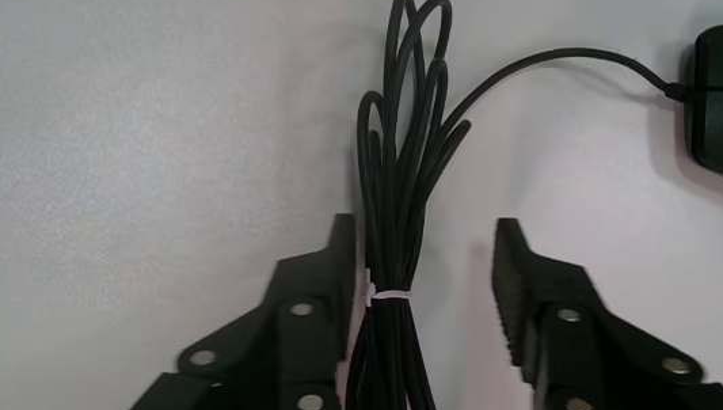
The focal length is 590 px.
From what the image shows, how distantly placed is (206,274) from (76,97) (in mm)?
68

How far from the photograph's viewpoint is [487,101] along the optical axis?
0.211 metres

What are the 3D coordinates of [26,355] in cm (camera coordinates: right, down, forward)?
(-10.0, 4.5, 18.0)

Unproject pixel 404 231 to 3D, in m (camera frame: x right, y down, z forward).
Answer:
(0.014, 0.008, 0.185)

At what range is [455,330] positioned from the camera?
0.199 metres

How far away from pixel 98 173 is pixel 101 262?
28mm

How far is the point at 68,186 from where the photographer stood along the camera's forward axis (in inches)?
7.34

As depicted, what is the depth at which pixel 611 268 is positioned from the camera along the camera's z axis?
0.213 meters

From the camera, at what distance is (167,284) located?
18.8 centimetres

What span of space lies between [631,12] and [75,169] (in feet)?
0.677

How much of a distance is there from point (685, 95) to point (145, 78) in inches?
7.47

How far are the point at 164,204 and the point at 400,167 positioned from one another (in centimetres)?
7.6

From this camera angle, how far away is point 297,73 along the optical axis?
20.2cm

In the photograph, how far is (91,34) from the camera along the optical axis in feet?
0.632

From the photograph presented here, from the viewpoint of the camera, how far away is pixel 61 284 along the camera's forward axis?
7.21 inches

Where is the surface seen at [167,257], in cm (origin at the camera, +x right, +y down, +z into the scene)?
(-6.1, 1.7, 18.9)

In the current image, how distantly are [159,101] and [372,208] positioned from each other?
0.077 meters

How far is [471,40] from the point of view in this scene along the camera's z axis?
0.213 meters
